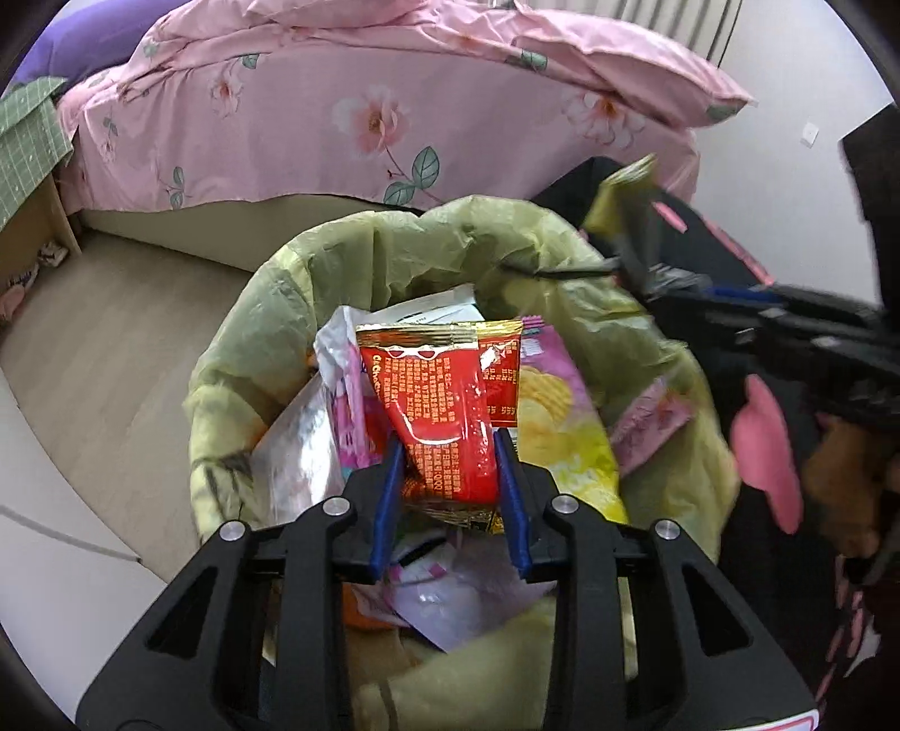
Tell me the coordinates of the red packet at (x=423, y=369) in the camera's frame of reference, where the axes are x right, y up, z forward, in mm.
[-8, -3, 123]

